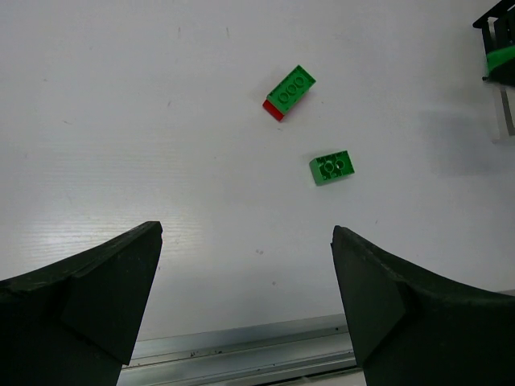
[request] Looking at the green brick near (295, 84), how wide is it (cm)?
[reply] 3.1 centimeters.
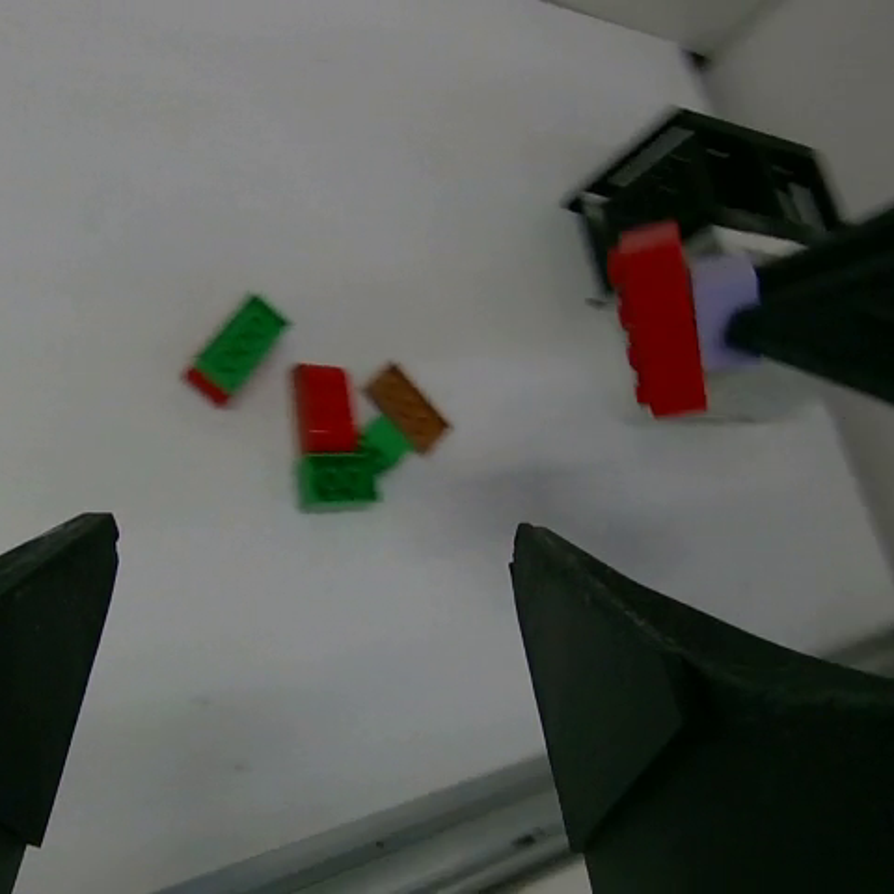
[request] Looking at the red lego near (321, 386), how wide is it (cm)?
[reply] 3.4 centimeters.
